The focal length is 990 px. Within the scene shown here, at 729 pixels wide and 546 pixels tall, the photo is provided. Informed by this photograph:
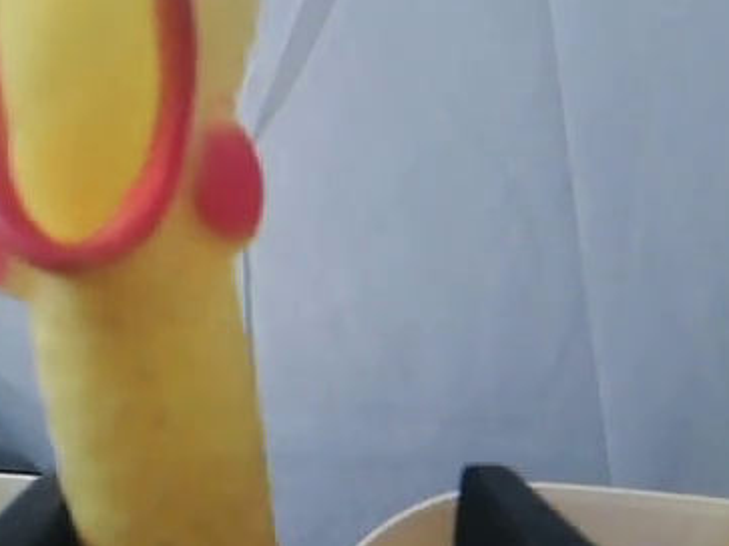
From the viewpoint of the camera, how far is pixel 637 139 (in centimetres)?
39.6

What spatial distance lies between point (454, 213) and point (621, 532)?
0.614 ft

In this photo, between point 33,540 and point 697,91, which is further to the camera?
point 697,91

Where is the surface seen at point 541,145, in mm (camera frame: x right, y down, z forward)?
(71, -52, 409)

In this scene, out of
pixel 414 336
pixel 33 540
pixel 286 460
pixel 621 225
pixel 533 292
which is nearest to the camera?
pixel 33 540

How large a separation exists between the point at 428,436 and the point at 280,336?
0.093m

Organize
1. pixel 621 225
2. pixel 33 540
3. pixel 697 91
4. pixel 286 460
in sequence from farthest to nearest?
pixel 286 460
pixel 621 225
pixel 697 91
pixel 33 540

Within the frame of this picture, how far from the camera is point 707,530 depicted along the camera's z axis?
273mm

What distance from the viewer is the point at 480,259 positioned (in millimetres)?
448

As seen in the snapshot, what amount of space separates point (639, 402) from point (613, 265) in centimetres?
7.4

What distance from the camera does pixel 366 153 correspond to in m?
0.435

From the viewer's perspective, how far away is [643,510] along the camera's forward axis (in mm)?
281

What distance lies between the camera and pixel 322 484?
1.850 ft

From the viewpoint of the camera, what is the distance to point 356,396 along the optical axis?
0.518 metres

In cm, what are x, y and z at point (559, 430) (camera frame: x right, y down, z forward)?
(9.3, 7.6, 48.9)

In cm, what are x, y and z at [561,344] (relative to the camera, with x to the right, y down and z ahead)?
(8.9, 3.2, 46.0)

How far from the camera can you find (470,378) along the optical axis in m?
0.489

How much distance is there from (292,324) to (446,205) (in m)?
0.112

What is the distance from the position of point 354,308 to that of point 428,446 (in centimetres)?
9.1

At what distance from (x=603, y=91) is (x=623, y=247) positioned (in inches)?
2.76

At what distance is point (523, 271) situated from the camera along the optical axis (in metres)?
0.445

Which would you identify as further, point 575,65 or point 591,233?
point 591,233

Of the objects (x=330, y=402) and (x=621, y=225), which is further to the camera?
(x=330, y=402)
